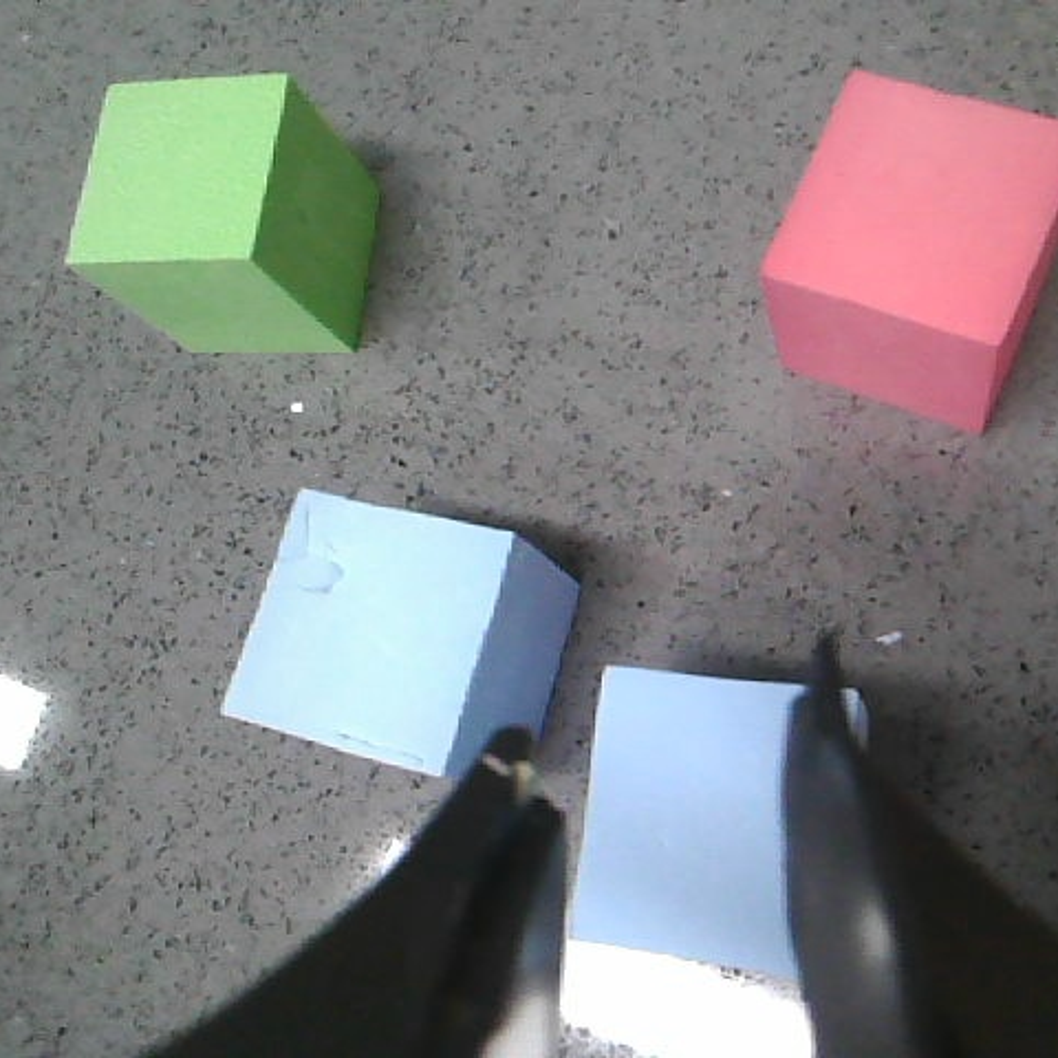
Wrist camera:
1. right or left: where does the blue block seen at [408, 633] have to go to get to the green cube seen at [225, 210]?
left
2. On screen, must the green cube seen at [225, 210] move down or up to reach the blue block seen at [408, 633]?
down
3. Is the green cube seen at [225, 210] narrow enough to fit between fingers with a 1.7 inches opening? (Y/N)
N
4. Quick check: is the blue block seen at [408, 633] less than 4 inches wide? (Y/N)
Y
